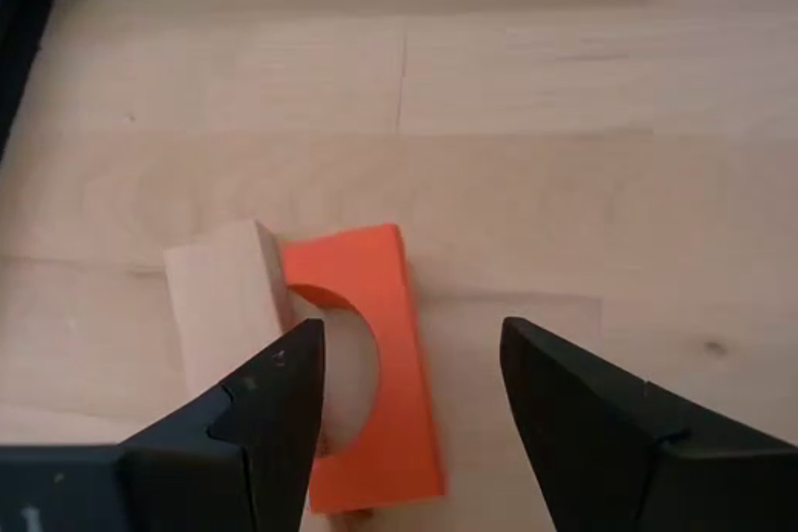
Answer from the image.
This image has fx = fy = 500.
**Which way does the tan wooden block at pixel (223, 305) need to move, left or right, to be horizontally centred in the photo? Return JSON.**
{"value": "right"}

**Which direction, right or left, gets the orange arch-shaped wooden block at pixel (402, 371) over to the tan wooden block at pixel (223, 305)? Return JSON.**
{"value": "left"}

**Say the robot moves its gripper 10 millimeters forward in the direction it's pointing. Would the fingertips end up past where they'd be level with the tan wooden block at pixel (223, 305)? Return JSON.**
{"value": false}

